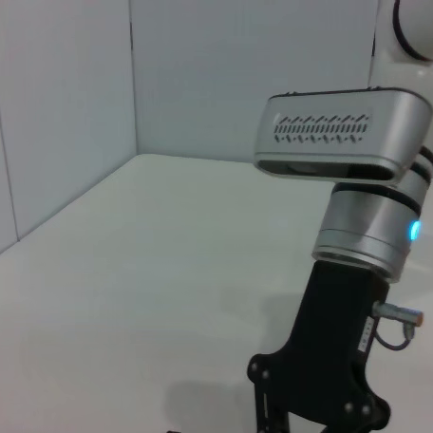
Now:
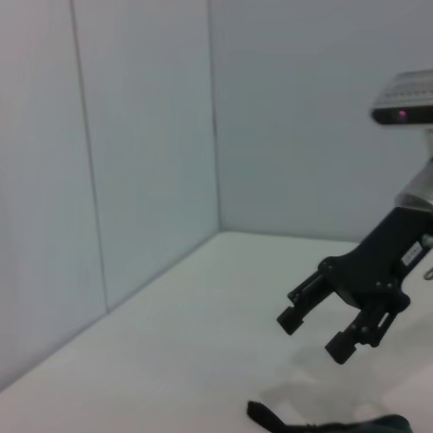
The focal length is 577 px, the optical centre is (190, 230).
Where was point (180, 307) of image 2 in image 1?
[97, 234]
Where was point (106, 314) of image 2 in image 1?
[17, 242]
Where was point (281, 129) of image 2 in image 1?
[202, 45]
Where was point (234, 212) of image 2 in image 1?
[152, 133]
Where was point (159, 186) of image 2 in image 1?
[71, 104]
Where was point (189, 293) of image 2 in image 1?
[106, 219]
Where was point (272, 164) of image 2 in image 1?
[193, 83]
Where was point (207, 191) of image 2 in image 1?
[124, 110]
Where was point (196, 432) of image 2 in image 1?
[115, 363]
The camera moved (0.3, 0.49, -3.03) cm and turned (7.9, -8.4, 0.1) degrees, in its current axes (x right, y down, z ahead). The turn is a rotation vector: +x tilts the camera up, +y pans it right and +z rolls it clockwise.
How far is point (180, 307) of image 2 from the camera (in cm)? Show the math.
Match in image 1: (97, 234)
Lens distortion: small
With the camera's turn undone = (97, 234) rotated by (-7.9, 8.4, -0.1) degrees = (182, 314)
Disparity in y = 314 − 307 = 7 px, too small to triangulate
Depth by eye ≈ 78.4 cm
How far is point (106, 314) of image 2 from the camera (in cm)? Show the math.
Match in image 1: (17, 242)
Lens distortion: small
With the camera's turn undone = (17, 242) rotated by (-7.9, 8.4, -0.1) degrees = (105, 321)
Disparity in y = 321 − 314 = 7 px, too small to triangulate
Depth by eye ≈ 77.2 cm
